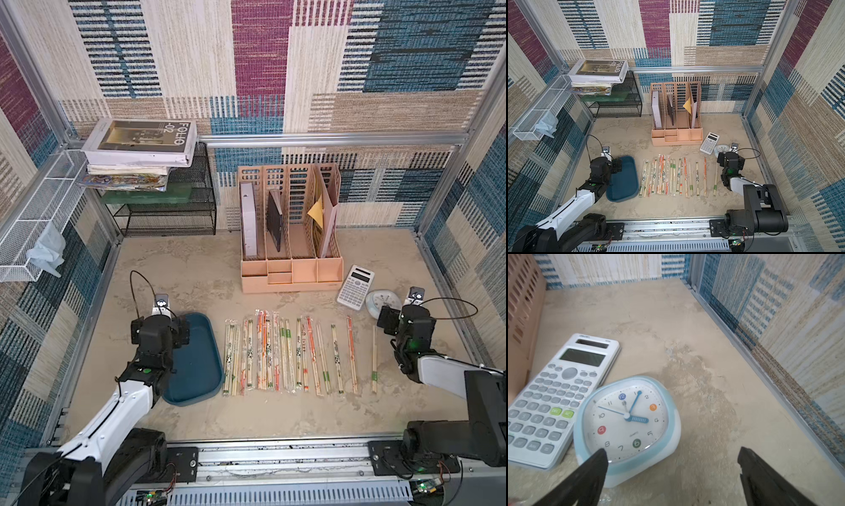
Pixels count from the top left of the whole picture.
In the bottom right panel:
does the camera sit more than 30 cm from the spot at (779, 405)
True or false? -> False.
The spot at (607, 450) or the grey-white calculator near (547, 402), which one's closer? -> The spot at (607, 450).
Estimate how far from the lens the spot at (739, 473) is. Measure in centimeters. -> 15.6 cm.
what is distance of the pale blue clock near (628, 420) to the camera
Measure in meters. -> 0.145 m.
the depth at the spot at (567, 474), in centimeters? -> 14.1 cm.
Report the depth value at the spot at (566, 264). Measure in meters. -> 0.320 m.
